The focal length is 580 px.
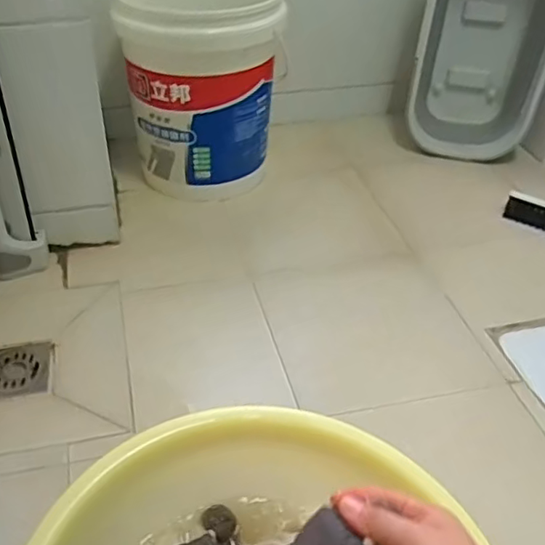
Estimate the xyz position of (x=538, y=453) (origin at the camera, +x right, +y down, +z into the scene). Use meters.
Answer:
(0.332, 0.228, 0.741)

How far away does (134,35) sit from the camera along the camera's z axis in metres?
0.924

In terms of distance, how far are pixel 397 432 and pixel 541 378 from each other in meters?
0.223

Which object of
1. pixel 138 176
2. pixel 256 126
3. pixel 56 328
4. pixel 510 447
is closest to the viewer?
pixel 510 447

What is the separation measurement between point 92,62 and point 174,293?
38.0 cm

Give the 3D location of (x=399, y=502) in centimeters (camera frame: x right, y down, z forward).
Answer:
(8.7, 16.0, 40.2)

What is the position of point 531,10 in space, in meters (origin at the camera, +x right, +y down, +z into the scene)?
(0.524, -0.532, 1.230)

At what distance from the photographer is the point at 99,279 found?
0.944 metres

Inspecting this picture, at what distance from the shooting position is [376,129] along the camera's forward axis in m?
1.392

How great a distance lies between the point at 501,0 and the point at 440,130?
293 mm

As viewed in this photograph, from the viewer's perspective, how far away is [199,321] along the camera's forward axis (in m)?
0.890

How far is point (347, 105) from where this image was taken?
1478 mm

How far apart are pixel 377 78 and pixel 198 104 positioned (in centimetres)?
54.3

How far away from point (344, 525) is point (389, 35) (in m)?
1.141

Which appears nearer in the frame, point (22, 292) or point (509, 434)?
point (509, 434)

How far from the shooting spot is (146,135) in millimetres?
1063

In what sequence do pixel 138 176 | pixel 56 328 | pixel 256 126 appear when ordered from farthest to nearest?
pixel 138 176
pixel 256 126
pixel 56 328

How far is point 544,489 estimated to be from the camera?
0.702 m

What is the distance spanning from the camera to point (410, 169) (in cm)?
125.5

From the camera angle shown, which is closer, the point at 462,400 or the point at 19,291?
the point at 462,400

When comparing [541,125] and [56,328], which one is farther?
[541,125]

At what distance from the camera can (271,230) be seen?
103.8 cm

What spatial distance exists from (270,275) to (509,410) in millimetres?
402
